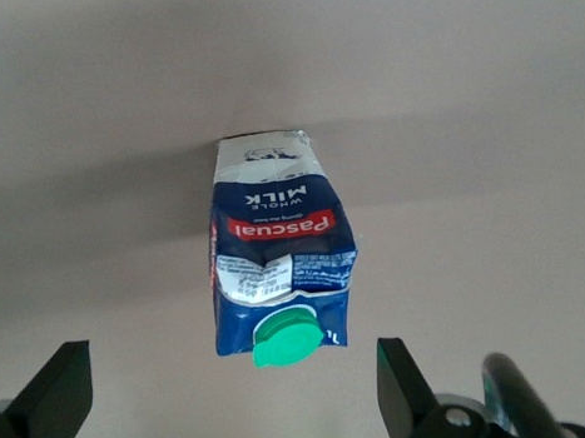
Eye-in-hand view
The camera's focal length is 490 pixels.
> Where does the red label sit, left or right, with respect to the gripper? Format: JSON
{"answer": "right"}
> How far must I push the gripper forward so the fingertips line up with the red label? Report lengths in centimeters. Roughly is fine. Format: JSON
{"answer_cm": 9}
